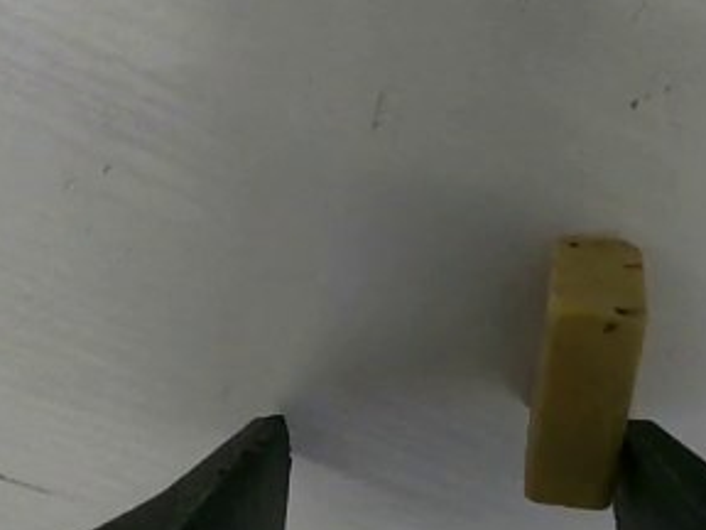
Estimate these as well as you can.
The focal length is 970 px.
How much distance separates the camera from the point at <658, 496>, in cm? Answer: 11.1 centimeters
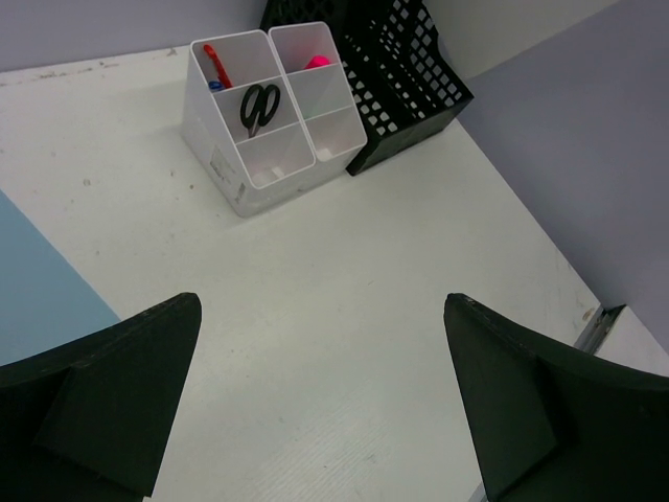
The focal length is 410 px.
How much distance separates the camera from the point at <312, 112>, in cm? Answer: 58.7 centimeters
